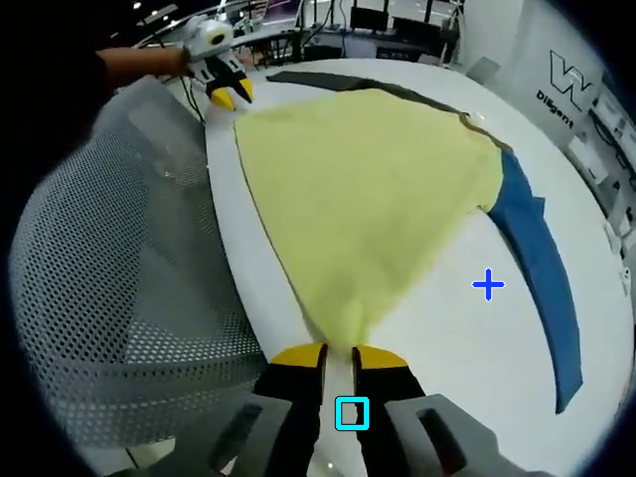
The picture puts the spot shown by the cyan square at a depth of 11.0 centimeters.
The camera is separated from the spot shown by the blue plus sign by 15.2 centimeters.
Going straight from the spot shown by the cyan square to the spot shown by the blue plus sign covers 15.9 centimeters.
